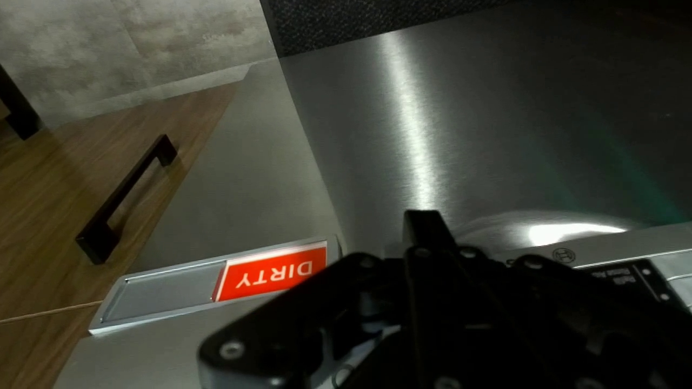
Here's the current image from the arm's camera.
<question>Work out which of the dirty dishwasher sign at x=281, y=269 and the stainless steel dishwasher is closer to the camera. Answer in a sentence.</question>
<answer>The dirty dishwasher sign is in front.</answer>
